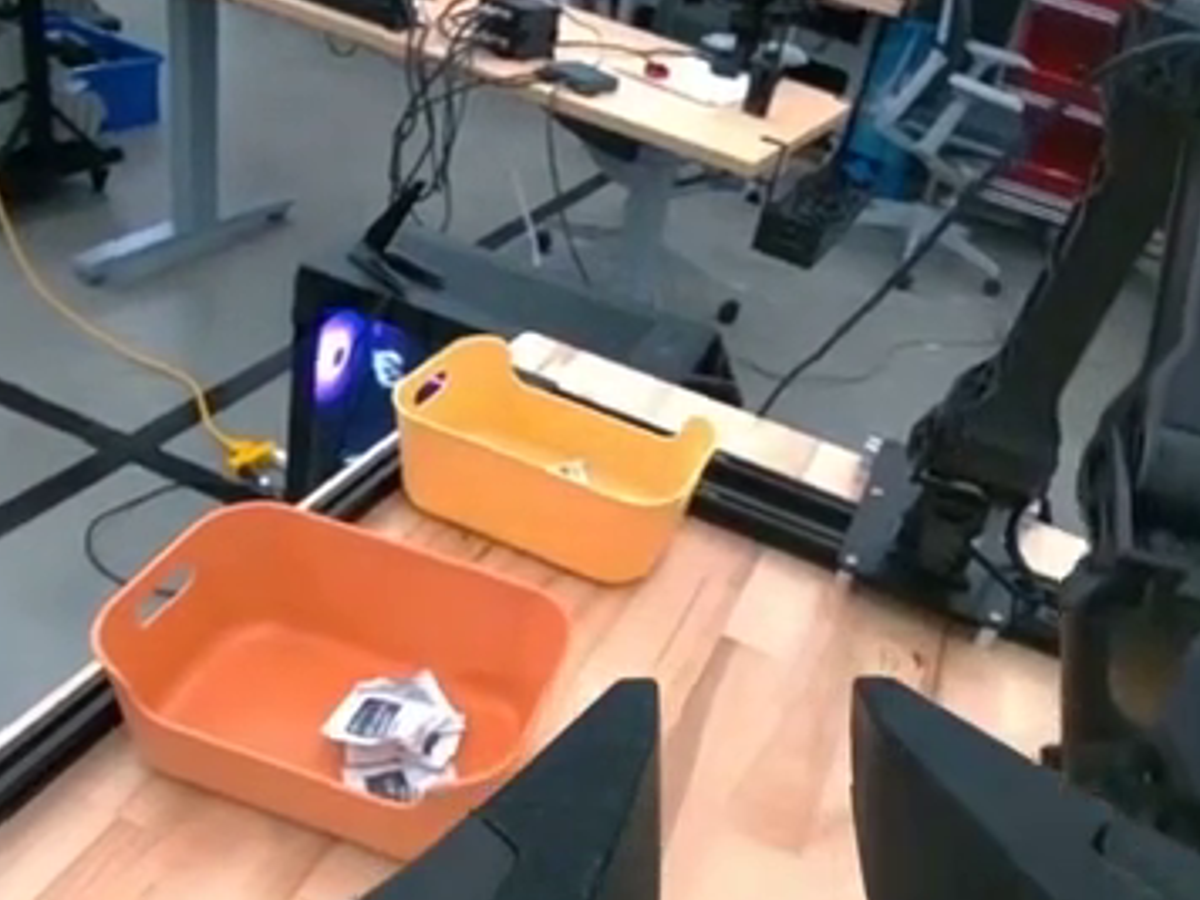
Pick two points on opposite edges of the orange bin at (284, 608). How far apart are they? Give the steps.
Physical span ≈ 15.5 cm
Edge pixels: (268, 811), (369, 532)
Span in pixels = √((369 − 268)² + (811 − 532)²) = 297 px
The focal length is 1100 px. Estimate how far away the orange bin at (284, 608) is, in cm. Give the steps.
Depth = focal length × physical span / span in pixels = 1100 × 15.5 / 297 = 57.4 cm
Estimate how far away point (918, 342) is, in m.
3.41
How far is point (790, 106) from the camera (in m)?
2.18
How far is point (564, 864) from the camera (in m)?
0.07
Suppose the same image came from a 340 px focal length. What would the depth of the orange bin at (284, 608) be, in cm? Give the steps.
Depth = focal length × physical span / span in pixels = 340 × 15.5 / 297 = 17.7 cm
